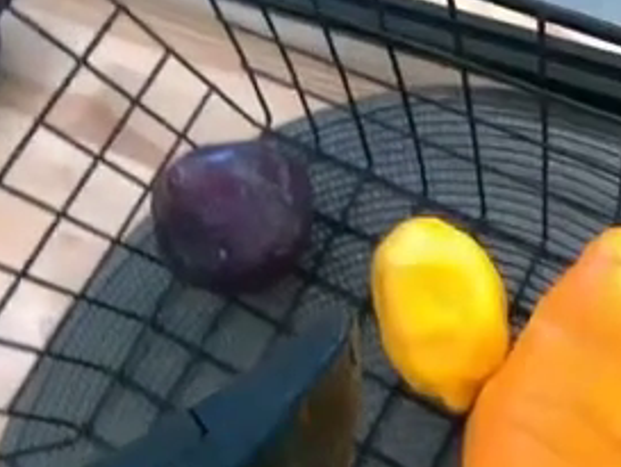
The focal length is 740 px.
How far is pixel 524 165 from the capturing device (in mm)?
308

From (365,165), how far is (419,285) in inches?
3.91

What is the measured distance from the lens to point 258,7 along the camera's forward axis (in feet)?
1.276

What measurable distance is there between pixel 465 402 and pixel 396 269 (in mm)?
53

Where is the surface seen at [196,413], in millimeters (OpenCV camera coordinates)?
(-11, 18, 79)

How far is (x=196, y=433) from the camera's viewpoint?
7.4cm

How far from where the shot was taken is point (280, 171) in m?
0.298

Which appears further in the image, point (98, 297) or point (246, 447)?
point (98, 297)

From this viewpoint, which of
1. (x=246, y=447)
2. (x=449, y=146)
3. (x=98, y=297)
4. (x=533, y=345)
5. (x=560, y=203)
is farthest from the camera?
(x=98, y=297)

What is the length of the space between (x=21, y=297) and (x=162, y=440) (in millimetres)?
330

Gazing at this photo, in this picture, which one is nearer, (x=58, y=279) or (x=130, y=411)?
(x=130, y=411)

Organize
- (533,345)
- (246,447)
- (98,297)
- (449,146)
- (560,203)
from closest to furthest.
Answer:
1. (246,447)
2. (533,345)
3. (560,203)
4. (449,146)
5. (98,297)

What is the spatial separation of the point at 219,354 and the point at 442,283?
122 millimetres

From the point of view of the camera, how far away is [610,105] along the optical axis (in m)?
0.292

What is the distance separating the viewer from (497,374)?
0.245 meters

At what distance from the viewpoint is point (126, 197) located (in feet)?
1.245

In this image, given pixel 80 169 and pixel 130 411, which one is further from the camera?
pixel 80 169

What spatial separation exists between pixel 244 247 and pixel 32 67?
0.208 meters

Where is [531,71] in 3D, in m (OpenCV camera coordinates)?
(0.094, -0.069, 0.302)

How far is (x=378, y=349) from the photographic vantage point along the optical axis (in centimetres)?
30.5

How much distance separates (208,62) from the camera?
0.390 metres

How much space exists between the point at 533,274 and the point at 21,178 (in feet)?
0.866

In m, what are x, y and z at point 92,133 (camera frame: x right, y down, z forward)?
(-0.106, -0.051, 0.402)
